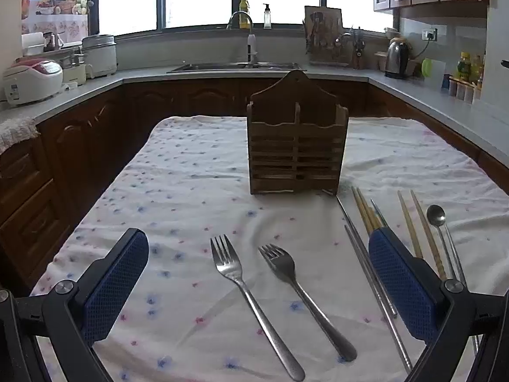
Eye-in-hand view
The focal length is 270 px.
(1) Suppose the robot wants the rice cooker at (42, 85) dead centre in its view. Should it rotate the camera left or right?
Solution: left
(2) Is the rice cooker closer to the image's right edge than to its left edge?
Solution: no
